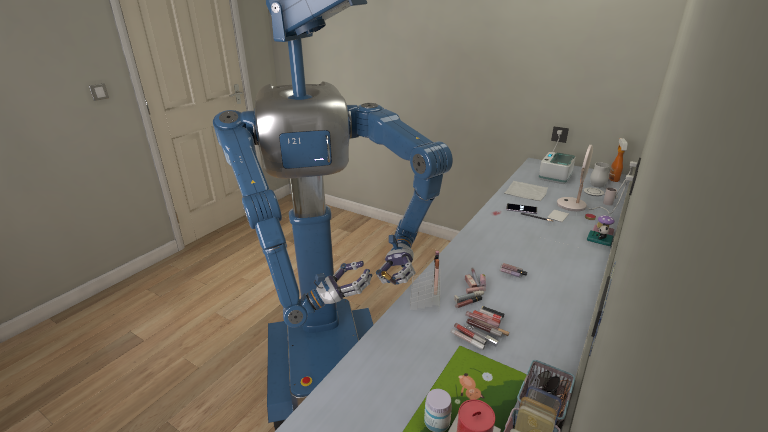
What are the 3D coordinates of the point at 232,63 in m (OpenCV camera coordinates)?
(-1.134, -1.141, 3.158)

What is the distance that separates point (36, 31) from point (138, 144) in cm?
76.6

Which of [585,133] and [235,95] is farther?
[235,95]

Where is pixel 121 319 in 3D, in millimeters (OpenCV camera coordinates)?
(-1544, 609, 2482)

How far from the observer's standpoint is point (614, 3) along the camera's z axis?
2131 millimetres

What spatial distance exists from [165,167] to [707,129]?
125.38 inches

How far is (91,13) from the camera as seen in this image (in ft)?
7.603

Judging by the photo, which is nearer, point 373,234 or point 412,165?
point 412,165

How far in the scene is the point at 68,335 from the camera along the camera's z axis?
2368 mm

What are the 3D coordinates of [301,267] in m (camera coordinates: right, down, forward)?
(-0.356, 0.222, 1.822)

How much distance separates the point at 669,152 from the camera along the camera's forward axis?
397 mm

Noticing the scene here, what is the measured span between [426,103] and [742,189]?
2904 millimetres

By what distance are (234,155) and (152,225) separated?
81.18 inches

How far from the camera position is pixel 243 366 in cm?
216.3

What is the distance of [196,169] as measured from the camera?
10.238ft

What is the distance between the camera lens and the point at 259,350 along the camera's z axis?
2.259 m

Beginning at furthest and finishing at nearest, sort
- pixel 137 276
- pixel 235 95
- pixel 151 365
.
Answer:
pixel 235 95, pixel 137 276, pixel 151 365

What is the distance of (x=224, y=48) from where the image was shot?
307.2cm

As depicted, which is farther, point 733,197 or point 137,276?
point 137,276

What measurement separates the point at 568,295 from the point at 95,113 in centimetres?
266.7

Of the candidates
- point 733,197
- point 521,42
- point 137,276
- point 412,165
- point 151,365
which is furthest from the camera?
point 137,276

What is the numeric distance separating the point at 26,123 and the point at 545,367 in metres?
2.673

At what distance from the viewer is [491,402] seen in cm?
107.5
